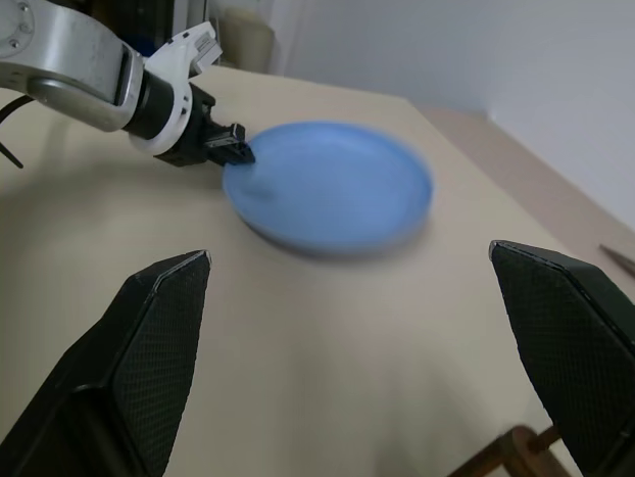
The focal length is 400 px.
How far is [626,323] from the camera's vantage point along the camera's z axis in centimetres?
6.3

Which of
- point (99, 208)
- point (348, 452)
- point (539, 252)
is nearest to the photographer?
point (539, 252)

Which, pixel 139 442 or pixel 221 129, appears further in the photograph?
pixel 221 129

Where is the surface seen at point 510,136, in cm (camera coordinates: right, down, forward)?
(34.2, -18.1, 71.3)

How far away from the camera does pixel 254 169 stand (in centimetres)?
39.4

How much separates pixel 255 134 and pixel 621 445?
44.5 centimetres

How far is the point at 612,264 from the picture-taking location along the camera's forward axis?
0.466 metres

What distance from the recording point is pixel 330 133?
470 millimetres

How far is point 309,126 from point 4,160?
293 mm

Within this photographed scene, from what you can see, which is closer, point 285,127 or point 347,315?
point 347,315

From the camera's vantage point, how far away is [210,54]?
1.142 ft

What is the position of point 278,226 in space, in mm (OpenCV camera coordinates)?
(-33, -10, 337)

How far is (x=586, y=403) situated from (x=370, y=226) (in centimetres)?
30.6

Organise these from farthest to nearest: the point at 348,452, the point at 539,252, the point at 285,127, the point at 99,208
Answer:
the point at 285,127 > the point at 99,208 > the point at 348,452 > the point at 539,252

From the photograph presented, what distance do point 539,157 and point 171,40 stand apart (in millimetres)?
594

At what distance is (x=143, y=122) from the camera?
293mm

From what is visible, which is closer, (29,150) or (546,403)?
(546,403)

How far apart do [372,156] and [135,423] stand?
42.8 cm

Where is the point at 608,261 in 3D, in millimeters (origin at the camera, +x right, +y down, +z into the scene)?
(338, 27, 468)

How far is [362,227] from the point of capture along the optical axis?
36.8cm

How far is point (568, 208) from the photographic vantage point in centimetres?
55.1

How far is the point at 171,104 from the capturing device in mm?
301

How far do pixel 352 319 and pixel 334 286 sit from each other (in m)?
0.032
